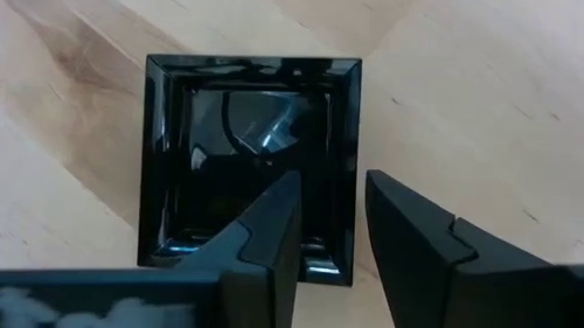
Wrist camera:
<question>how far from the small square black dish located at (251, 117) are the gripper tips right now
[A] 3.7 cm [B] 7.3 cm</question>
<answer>[A]</answer>
